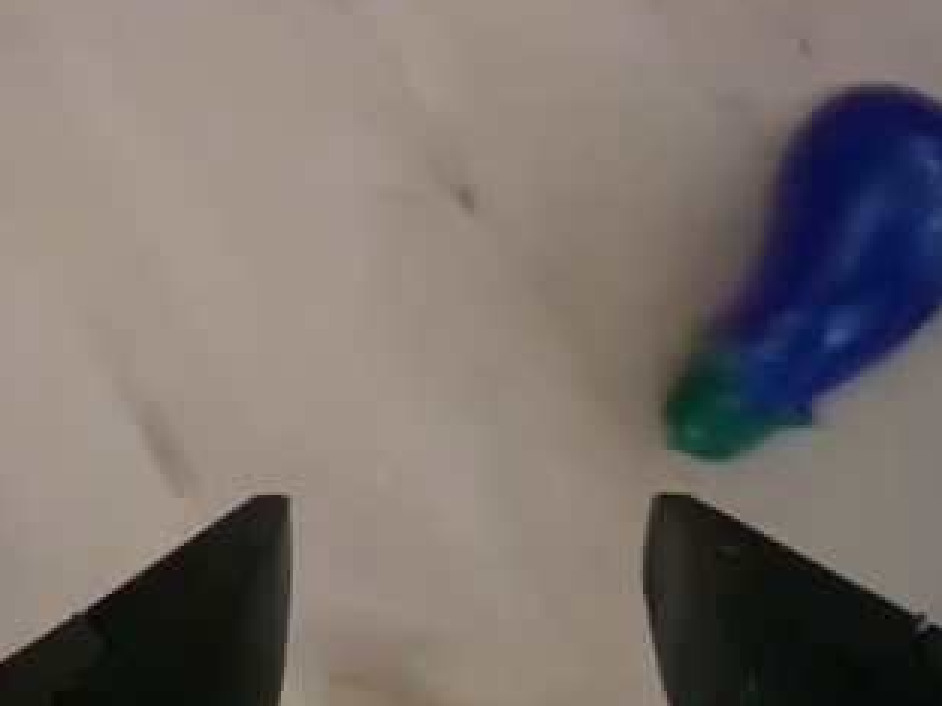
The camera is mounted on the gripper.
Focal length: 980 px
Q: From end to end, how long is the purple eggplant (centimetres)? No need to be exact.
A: Looks like 6 centimeters.
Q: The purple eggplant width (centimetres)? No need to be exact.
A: Somewhere near 3 centimeters.
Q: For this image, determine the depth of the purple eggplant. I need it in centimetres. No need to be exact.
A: The camera is 15 centimeters from the purple eggplant.
